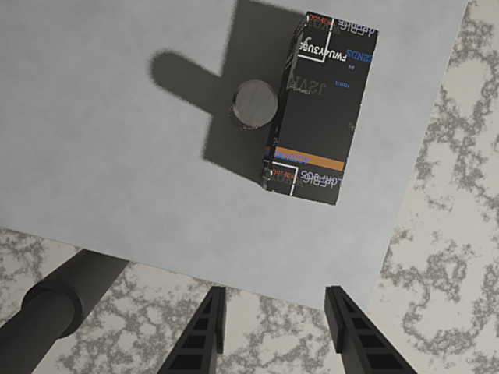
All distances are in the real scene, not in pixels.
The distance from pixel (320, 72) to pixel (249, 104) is 0.105 meters.
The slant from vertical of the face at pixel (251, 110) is 90°.
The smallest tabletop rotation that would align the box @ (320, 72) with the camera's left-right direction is 77°.
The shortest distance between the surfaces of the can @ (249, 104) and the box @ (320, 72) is 0.013 meters.
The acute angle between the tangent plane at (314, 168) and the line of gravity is 90°.
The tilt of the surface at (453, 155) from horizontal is 0°.
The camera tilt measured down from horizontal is 83°.
